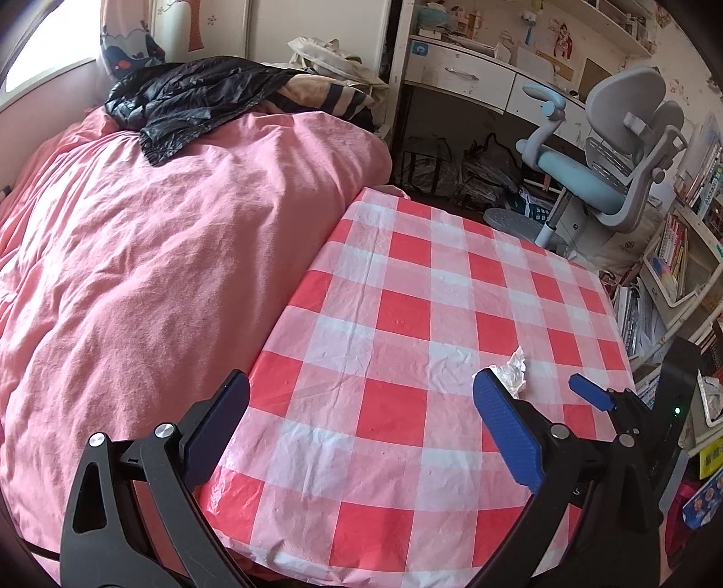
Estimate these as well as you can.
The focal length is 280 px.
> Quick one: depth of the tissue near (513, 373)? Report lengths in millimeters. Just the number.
234
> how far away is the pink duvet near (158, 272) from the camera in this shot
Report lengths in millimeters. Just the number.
207
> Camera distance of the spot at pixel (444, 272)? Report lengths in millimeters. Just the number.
345
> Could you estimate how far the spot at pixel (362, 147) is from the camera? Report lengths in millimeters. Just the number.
504
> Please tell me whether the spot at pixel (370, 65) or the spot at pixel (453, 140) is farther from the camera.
spot at pixel (453, 140)
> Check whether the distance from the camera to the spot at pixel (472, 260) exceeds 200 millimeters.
Yes.
